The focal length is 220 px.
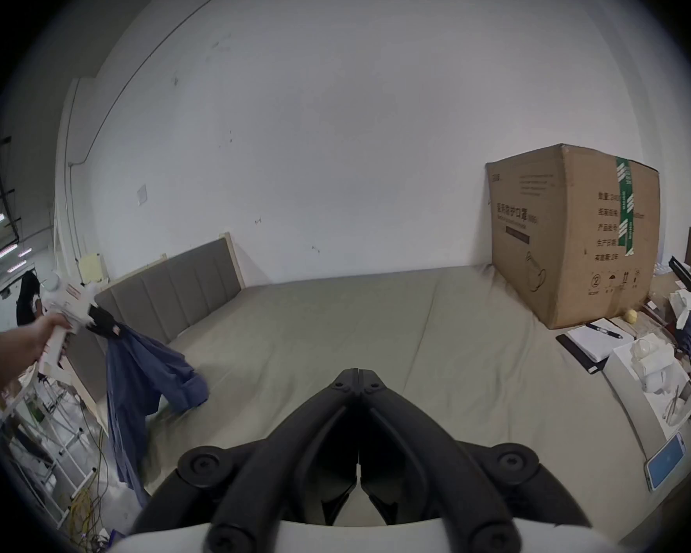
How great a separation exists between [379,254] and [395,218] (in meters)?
0.200

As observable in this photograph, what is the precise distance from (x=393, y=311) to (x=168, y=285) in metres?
1.036

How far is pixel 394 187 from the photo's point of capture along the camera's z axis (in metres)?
0.988

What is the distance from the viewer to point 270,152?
3.511 feet

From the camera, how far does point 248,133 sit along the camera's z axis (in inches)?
41.50

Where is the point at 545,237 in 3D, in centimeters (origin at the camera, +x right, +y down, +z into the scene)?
(56.3, -11.3, 45.2)

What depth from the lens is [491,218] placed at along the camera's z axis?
2.970 feet

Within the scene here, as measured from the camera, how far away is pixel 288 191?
3.706ft

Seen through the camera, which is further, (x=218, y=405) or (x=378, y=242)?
(x=378, y=242)

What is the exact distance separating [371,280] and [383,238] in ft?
0.722

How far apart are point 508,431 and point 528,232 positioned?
1.987 ft

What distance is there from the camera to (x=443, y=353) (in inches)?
19.46

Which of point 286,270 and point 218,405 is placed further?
point 286,270

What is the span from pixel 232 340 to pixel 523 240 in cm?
111.9

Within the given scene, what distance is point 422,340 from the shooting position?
1.855ft

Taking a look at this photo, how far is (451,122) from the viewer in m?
0.794

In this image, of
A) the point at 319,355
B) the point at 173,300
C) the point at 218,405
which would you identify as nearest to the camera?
the point at 218,405

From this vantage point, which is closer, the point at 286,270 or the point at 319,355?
the point at 319,355

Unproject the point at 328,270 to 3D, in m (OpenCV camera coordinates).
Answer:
(-0.096, -0.034, 1.233)

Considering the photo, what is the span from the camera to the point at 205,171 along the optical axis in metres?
1.208

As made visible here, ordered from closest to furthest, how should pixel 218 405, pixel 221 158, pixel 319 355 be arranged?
pixel 218 405 < pixel 319 355 < pixel 221 158

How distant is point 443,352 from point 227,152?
1.508m

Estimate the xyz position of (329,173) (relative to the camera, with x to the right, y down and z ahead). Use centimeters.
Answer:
(-8.4, -51.8, 104.0)
